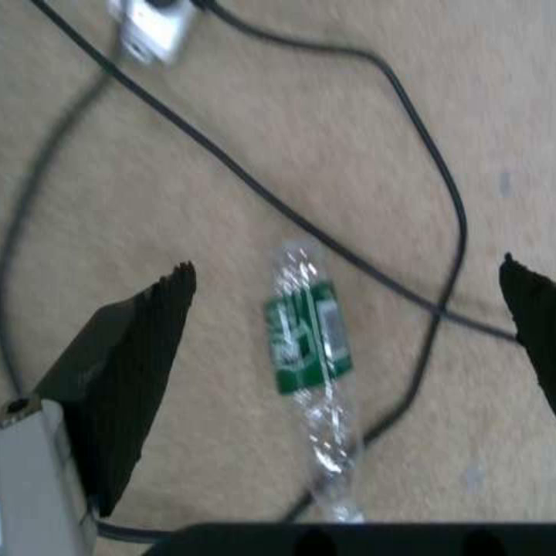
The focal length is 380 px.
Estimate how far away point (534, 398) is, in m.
0.341
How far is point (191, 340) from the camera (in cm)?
29.3
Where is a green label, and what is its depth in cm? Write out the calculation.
Position in the image: (310, 352)
Endpoints: (270, 347), (344, 327)
Size in pixels = √((344 - 270)² + (347 - 327)²) = 77 px
Real size ≈ 5.4 cm
Distance from the camera = focal length × real size / size in pixels = 380 × 5.4 / 77 = 26.6 cm
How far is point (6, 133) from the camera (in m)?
0.282
